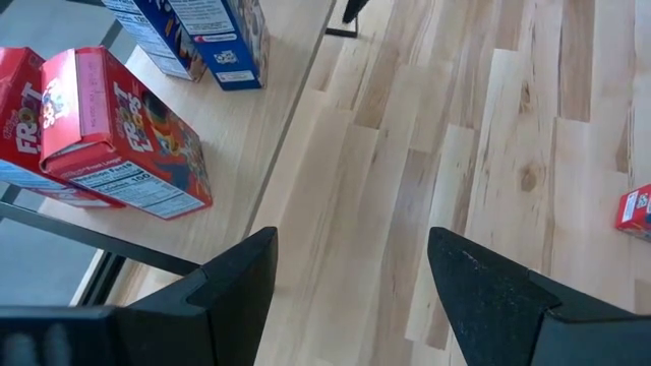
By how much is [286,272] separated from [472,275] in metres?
0.346

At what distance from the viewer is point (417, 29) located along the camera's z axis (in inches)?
20.21

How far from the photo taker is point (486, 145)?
434mm

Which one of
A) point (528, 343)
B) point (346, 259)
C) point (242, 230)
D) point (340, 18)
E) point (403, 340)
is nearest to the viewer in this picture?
point (528, 343)

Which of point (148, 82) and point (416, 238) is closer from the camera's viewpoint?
point (148, 82)

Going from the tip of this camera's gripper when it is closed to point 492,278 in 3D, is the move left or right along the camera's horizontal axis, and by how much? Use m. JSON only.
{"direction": "right", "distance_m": 0.026}

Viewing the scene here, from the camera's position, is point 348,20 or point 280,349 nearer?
point 348,20

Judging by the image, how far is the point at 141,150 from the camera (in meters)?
0.199

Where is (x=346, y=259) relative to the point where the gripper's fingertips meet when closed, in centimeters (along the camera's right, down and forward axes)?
(1.3, 7.1, 29.2)

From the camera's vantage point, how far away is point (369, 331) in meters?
0.371

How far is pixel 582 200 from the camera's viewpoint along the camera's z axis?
398 millimetres

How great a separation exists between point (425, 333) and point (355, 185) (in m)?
0.193

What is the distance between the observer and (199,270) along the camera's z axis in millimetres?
73

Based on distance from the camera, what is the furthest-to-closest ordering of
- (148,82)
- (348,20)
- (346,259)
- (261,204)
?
(261,204)
(346,259)
(148,82)
(348,20)

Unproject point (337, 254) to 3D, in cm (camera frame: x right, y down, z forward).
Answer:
(1.2, 8.5, 40.5)

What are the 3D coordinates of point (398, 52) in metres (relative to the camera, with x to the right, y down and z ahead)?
(0.108, -0.204, 0.502)

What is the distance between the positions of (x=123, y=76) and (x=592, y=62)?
57.6 centimetres

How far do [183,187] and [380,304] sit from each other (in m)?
0.257

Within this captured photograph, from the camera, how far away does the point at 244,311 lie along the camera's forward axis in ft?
0.246

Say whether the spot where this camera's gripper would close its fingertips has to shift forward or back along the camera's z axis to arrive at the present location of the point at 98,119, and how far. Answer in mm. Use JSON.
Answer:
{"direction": "forward", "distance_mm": 64}

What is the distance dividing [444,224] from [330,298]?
165 millimetres

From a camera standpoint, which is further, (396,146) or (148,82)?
(396,146)

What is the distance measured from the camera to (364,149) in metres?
0.451

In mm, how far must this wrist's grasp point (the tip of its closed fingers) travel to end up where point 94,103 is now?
165

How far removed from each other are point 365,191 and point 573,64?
352 millimetres

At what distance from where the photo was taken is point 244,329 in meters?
0.076

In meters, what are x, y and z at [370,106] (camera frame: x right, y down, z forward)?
(0.062, -0.114, 0.474)
